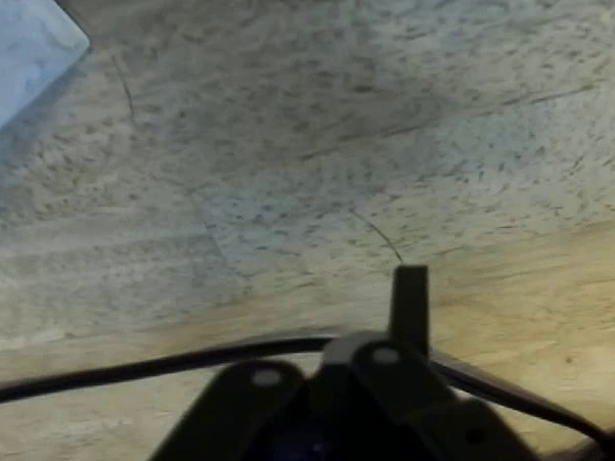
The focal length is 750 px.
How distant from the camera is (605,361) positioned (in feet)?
1.159

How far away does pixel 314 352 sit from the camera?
14.67 inches

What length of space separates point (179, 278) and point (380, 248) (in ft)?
0.304

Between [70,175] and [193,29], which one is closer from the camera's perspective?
[193,29]

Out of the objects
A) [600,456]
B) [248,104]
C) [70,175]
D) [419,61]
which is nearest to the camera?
[419,61]

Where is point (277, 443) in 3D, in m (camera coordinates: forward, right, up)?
(0.109, -0.004, -0.030)

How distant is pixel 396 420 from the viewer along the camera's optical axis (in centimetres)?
10.4

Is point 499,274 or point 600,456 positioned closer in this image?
point 499,274

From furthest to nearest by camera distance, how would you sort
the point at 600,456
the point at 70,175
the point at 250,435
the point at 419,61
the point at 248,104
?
the point at 600,456
the point at 70,175
the point at 248,104
the point at 419,61
the point at 250,435

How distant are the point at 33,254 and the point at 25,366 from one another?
74 mm

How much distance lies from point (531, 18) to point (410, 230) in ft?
0.344

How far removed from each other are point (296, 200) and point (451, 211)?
66 mm

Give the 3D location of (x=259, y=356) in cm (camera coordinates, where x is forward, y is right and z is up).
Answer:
(36.9, -2.2, -6.0)

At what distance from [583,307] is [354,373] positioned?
247mm

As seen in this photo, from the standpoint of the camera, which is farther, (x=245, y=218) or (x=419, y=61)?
(x=245, y=218)

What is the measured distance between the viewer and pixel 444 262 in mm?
330

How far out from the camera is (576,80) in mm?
272

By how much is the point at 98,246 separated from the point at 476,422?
0.912ft

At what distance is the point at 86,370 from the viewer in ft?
1.299

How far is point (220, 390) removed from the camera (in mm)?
115

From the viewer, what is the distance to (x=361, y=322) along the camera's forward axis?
35.7cm

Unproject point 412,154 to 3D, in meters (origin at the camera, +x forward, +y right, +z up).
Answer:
(0.300, 0.043, 0.031)

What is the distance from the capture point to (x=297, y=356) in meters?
0.375
